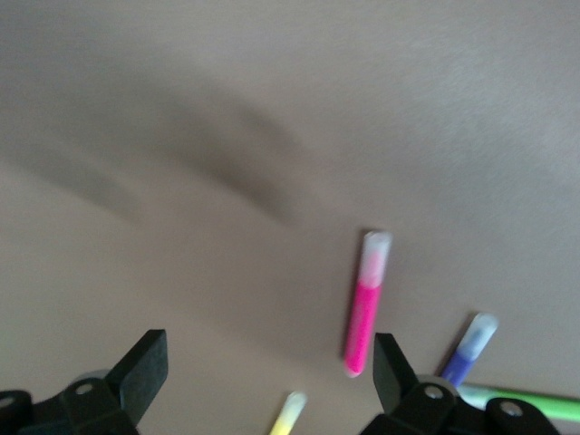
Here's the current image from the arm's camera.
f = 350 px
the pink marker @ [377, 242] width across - 1.6cm
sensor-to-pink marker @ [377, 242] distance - 22.1cm
